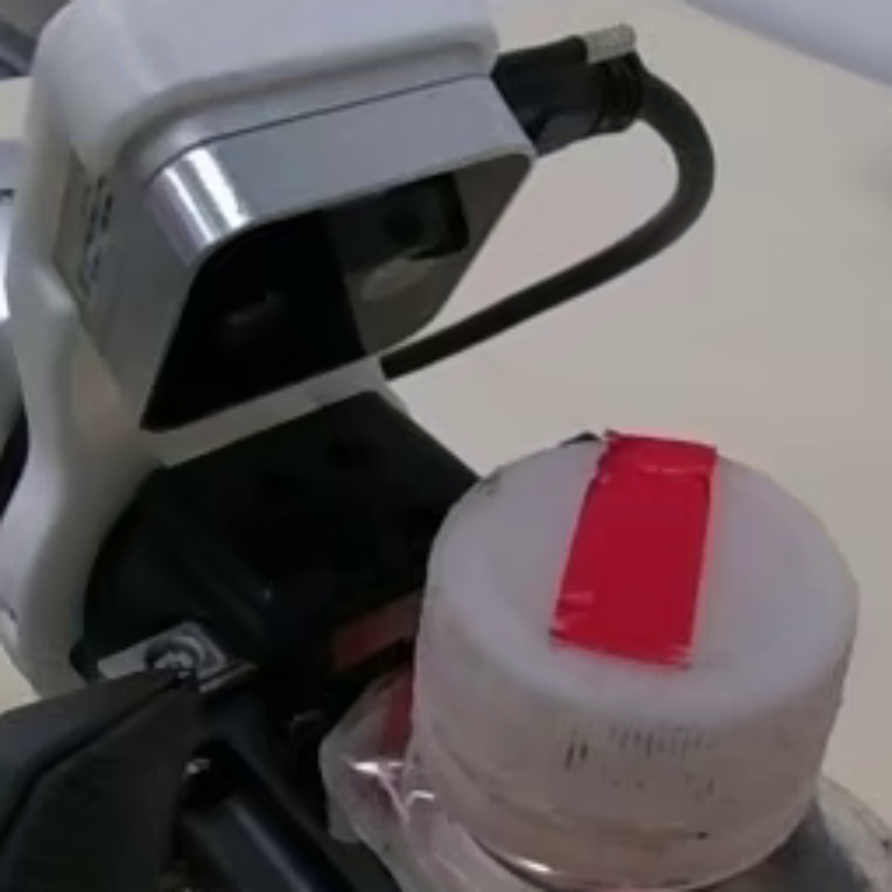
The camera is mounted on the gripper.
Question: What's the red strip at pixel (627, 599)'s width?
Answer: 0.012m

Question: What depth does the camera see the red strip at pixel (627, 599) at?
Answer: 0.123m

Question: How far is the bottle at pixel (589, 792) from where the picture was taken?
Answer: 0.121m

